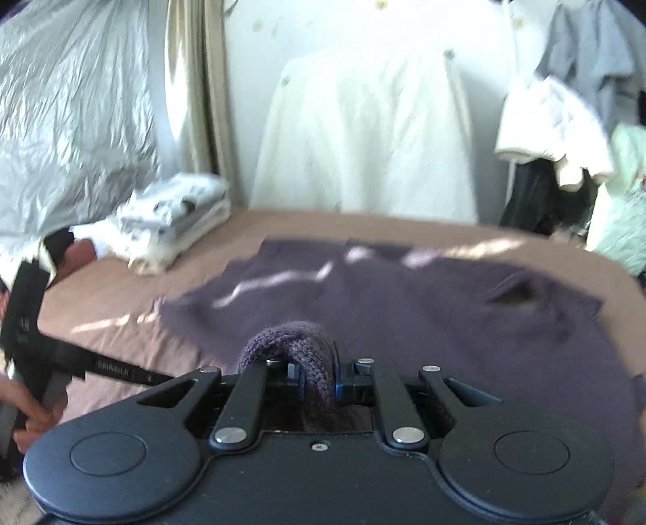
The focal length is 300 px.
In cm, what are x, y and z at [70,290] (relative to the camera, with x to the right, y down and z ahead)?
(-61.1, 2.7, 55.8)

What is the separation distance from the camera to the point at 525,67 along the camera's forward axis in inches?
28.46

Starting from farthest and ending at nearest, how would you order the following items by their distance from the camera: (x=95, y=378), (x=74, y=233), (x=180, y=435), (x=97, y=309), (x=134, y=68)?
(x=134, y=68) > (x=74, y=233) > (x=97, y=309) > (x=95, y=378) > (x=180, y=435)

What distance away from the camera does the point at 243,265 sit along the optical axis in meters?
0.562

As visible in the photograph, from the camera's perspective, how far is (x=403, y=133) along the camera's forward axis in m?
0.873

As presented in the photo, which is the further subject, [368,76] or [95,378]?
[368,76]

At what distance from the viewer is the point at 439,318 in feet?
1.220

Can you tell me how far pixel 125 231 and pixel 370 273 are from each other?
0.593 meters

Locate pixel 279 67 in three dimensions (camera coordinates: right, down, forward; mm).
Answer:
(-176, -1016, 1170)

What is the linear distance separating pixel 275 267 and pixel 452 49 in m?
1.163

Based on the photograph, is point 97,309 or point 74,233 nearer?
point 97,309

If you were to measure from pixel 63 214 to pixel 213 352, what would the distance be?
0.894 metres

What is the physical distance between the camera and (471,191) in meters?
0.842

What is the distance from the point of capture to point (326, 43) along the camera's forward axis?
1037mm

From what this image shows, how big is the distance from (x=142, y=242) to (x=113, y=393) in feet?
1.300

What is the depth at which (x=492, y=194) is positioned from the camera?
977mm

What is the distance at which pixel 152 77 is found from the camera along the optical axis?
0.986 meters

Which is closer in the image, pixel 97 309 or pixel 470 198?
pixel 97 309

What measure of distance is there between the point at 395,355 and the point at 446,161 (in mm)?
765

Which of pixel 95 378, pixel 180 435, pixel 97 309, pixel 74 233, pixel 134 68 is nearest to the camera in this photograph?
pixel 180 435

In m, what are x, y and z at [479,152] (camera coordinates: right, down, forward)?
(0.627, -0.489, 0.953)

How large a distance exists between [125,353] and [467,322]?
493mm

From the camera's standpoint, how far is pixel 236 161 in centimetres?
147.4
